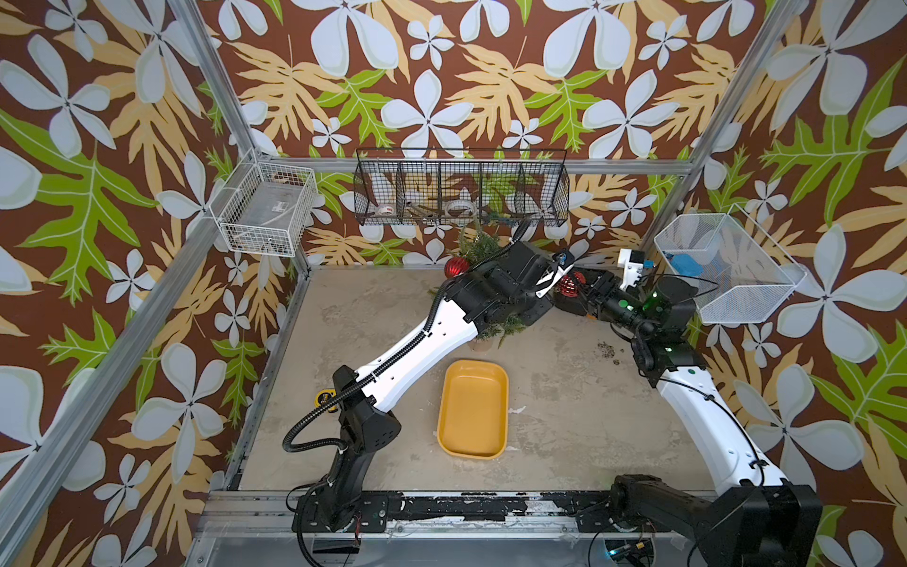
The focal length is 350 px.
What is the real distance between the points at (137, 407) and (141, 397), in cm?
1.6
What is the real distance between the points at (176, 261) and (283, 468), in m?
0.51
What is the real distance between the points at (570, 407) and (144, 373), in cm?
92.3
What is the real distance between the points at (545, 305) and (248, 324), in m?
0.78
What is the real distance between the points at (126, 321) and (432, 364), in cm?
52.1
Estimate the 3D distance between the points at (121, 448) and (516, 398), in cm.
80.1
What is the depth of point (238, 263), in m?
0.89
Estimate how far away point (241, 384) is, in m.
0.90
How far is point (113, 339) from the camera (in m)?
0.55
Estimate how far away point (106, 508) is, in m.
0.54
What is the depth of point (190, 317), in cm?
72.1
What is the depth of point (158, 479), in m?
0.64
